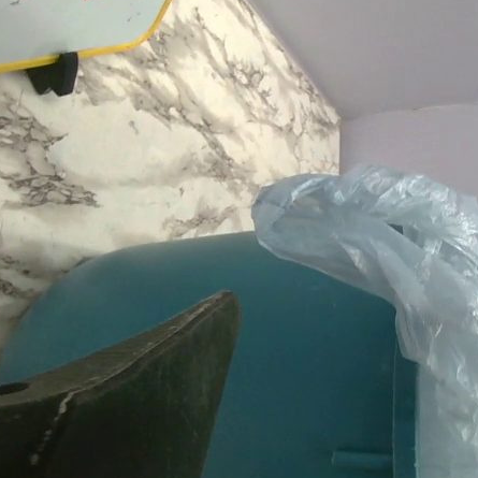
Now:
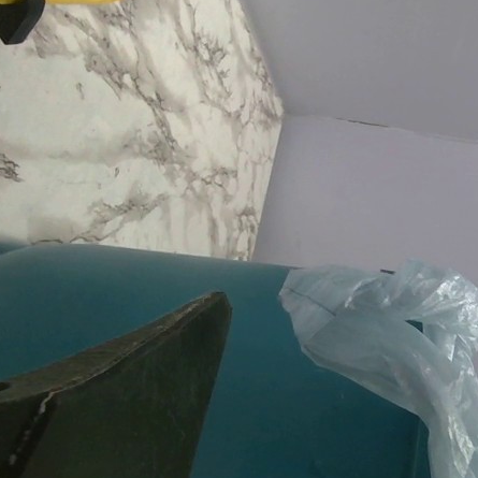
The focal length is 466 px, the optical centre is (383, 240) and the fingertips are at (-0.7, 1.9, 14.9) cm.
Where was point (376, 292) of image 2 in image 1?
[328, 190]
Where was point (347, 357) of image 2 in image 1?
[307, 247]
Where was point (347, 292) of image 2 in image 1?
[296, 189]
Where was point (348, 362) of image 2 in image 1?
[308, 252]
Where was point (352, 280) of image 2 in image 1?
[303, 181]
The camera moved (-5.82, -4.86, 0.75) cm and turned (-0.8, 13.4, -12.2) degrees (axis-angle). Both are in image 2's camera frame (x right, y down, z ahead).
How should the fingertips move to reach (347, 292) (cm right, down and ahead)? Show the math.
Same point in image 1: (296, 189)
Lens distortion: small
Corrected for the turn = (296, 189) rotated by (0.8, -13.4, 12.2) degrees = (191, 148)
Disparity in x = 191 - 347 = -156 px
Pixels from centre = 191 - 383 = -192 px
Depth = (focal length * move right - pixels from centre * move ahead) / disparity = (466 * (-5.82) - (-192) * 0.75) / (-156) = (-2712.12 - (-144)) / (-156) = -2568.12 / (-156) = 16.5 cm
Right of the camera = (x - centre x) * depth / focal length = (347 - 383) * 16.5 / 466 = -1.3 cm
Down from the camera = (y - centre y) * depth / focal length = (292 - 240) * 16.5 / 466 = 1.8 cm
From the fingertips = (right, down, depth) - fingertips = (-1.3, 1.8, 16.5) - (-0.7, 1.9, 14.9) = (-0.6, -0.1, 1.6) cm
Between the fingers? maybe
